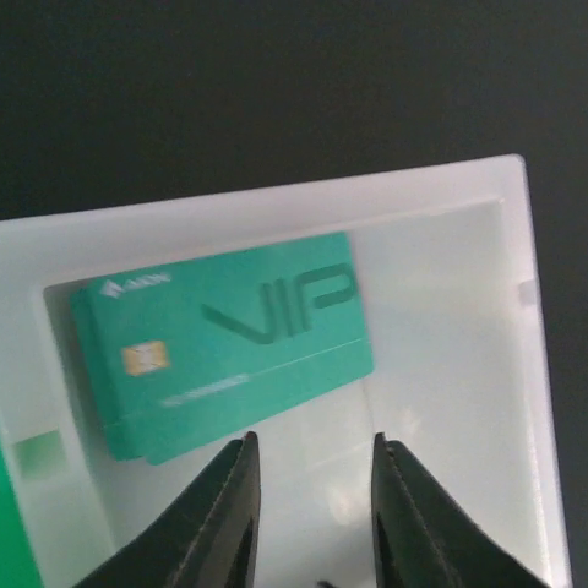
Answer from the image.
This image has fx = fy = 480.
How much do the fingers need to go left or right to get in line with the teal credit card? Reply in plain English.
About 0.036 meters left, I think.
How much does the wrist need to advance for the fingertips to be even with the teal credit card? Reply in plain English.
About 0.057 meters.
